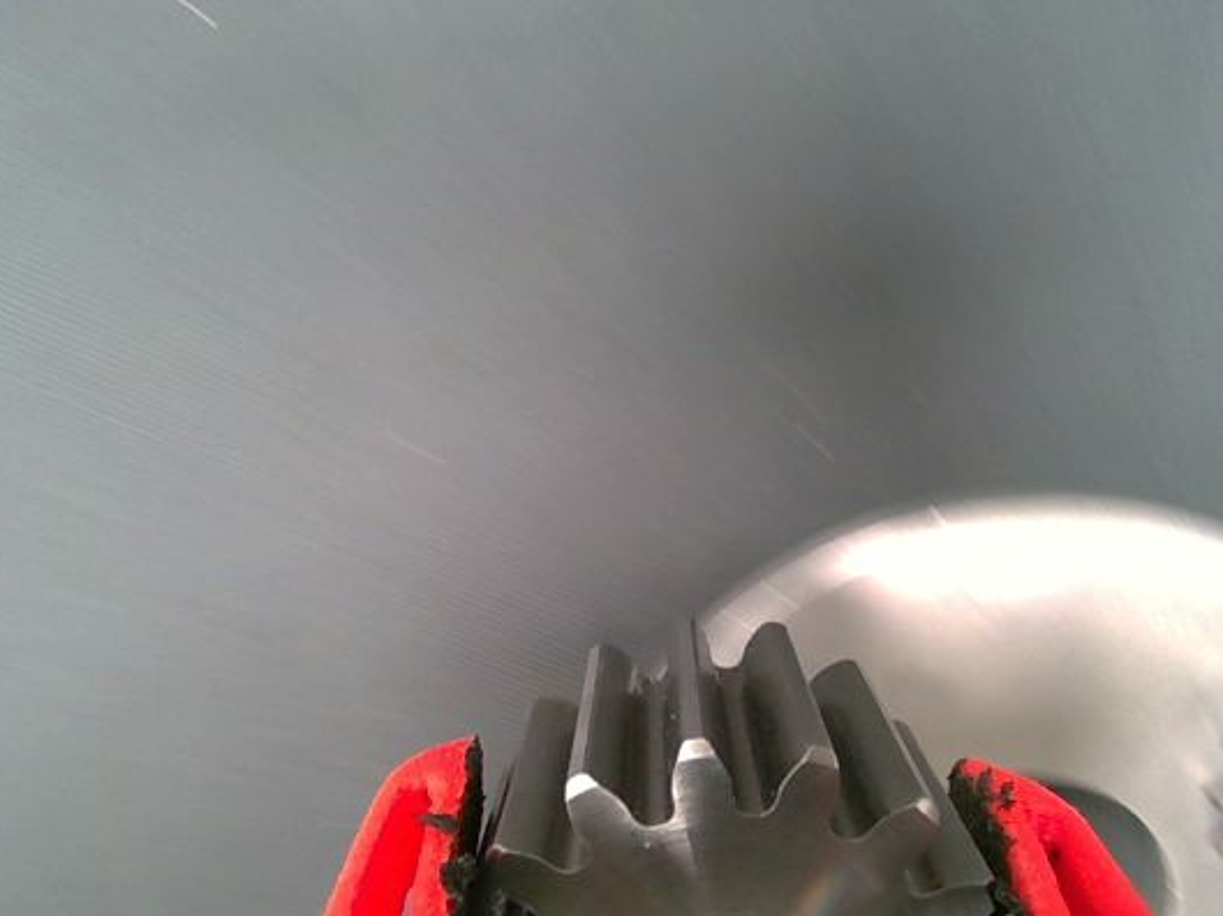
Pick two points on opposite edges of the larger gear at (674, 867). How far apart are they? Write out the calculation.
True size: about 4.2 cm
Opposite edges: (486, 867), (983, 867)
Apparent size = 983 - 486 = 497 px
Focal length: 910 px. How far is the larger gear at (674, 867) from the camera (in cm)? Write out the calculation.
Distance = focal length * true size / apparent size = 910 * 4.2 / 497 = 7.7 cm
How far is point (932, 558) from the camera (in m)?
0.14
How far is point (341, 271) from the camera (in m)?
0.13
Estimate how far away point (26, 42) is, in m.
0.13
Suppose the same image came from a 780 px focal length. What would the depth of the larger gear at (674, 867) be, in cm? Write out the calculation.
Distance = focal length * true size / apparent size = 780 * 4.2 / 497 = 6.6 cm
